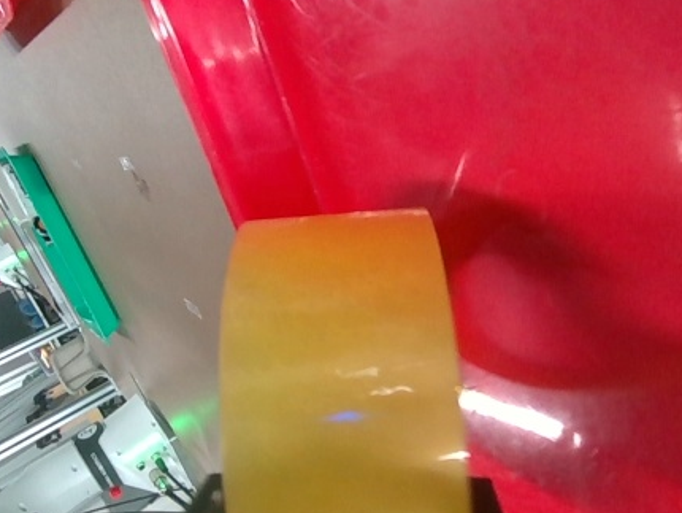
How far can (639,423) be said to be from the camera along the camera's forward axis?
15.7 centimetres

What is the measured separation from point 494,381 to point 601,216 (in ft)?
0.281

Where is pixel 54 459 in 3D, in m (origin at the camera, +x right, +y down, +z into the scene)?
(-0.515, 0.368, 1.132)

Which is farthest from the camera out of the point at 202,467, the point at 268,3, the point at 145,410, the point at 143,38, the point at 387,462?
the point at 145,410

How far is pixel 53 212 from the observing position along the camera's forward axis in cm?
92.7

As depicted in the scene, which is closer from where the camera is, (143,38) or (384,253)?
(384,253)

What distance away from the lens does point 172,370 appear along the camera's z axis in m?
0.818

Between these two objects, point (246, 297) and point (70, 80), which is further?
point (70, 80)

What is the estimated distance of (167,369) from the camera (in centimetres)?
83.7

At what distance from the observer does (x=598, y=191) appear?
0.136m

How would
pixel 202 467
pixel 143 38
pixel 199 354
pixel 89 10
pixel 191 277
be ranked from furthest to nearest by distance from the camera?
pixel 202 467
pixel 199 354
pixel 191 277
pixel 89 10
pixel 143 38

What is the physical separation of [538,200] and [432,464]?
73 mm

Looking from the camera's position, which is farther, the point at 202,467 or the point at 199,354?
the point at 202,467

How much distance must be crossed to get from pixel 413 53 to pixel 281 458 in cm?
11.0

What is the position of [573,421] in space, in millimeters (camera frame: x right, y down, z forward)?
(71, 50, 179)

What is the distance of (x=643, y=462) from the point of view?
0.162m

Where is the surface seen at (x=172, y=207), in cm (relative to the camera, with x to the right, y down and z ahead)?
(-11.7, -3.4, 44.2)

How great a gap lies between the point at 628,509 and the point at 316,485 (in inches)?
4.46

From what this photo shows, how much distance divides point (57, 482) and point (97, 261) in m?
0.483

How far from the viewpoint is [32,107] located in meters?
0.726

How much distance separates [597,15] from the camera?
4.67 inches

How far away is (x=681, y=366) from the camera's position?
137mm

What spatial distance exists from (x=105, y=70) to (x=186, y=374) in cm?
40.9
